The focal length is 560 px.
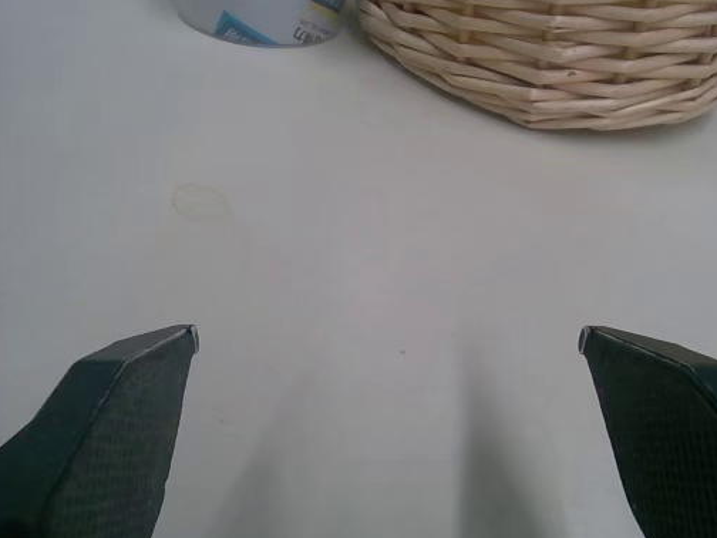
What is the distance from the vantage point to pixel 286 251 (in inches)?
7.14

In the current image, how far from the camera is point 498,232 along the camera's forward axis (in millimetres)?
196

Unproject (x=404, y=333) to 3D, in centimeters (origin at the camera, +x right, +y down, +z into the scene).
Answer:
(1.3, 1.8, 16.0)

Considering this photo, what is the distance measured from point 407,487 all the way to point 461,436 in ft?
0.07

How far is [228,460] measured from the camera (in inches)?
4.98

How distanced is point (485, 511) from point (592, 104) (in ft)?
0.56

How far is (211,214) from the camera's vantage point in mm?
191

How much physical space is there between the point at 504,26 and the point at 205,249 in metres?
0.14

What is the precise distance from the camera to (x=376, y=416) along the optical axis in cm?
13.9

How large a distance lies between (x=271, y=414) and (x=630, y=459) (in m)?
0.08

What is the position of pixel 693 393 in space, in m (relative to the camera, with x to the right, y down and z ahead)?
(0.043, 0.016, 0.071)

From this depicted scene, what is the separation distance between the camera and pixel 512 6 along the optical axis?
21.2cm

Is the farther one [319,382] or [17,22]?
[17,22]

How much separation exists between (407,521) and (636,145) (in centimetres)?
20.2

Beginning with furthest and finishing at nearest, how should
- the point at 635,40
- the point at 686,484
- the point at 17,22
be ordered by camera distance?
1. the point at 17,22
2. the point at 635,40
3. the point at 686,484

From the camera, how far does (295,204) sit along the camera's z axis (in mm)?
199

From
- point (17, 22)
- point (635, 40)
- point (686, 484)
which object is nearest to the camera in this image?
point (686, 484)

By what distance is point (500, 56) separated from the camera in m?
0.22

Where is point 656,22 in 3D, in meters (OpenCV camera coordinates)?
(0.109, -0.090, 0.208)

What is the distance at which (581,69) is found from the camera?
21.8 centimetres

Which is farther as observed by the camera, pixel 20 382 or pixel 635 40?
pixel 635 40

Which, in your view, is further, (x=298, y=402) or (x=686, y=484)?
(x=298, y=402)

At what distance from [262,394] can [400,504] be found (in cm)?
4.3
